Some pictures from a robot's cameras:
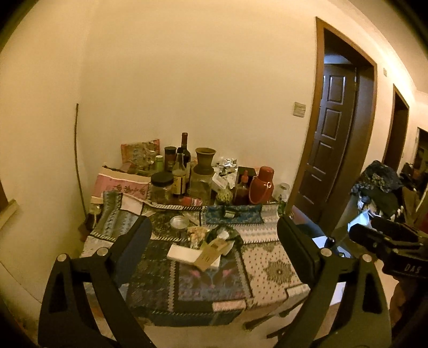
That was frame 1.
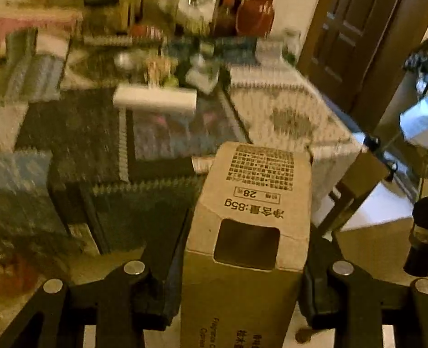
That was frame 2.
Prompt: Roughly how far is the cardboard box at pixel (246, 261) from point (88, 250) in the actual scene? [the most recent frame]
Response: 50.4 centimetres.

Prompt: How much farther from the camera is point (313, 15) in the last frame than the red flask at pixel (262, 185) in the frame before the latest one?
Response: 36.5 centimetres.

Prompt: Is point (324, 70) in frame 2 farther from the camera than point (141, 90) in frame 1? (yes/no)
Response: Yes.

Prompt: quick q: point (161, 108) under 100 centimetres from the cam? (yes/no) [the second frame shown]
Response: Yes.

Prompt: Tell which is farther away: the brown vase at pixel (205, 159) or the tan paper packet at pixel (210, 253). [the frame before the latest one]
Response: The brown vase.

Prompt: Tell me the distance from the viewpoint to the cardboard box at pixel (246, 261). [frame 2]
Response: 8.9 centimetres.

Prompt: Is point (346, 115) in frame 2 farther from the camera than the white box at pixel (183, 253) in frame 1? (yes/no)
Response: Yes.

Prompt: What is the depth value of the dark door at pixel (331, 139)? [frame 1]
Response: 147.5 centimetres.

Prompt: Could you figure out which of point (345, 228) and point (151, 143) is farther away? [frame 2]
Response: Point (345, 228).

